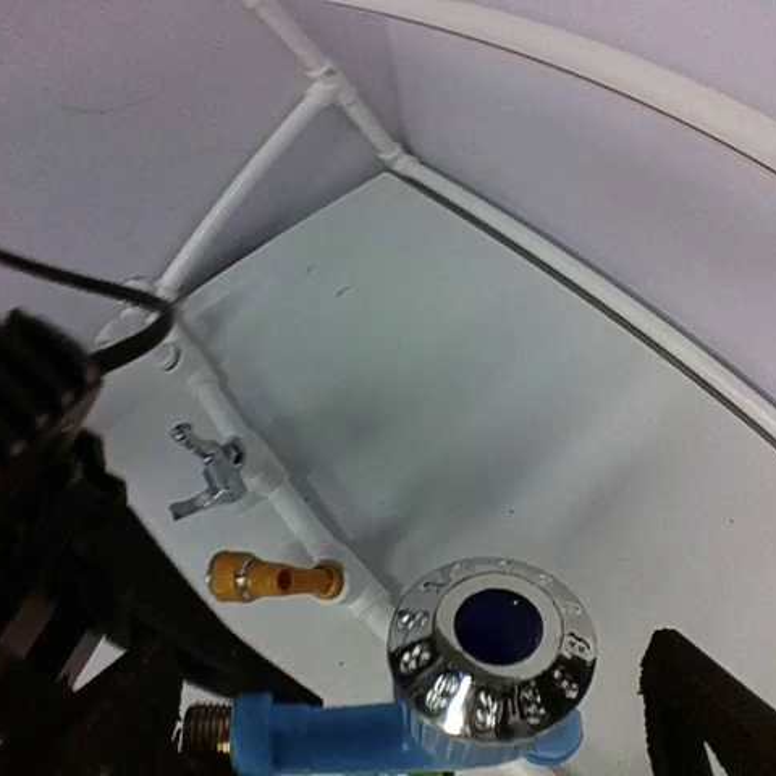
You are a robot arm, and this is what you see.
Q1. which way should the faucet seen at (220, 456) move sideways to be horizontally centered in the image? one word please.
A1. Right

Q2. Measured from the camera, is the faucet seen at (220, 456) farther or closer than the pipe seen at (744, 130)?
A2. Farther

Q3. Which side of the pipe seen at (744, 130) are the gripper jaws on in the image, right or left?
A3. Left

Q4. To get to the pipe seen at (744, 130), what vertical direction in the photo does the faucet seen at (220, 456) need to move in?
A4. Up

